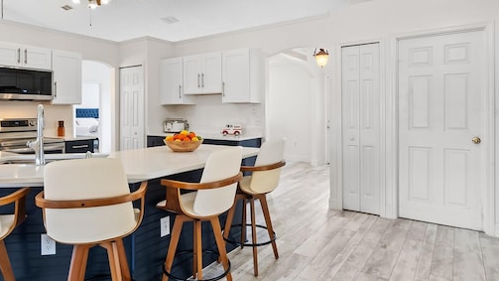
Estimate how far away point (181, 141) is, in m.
2.736
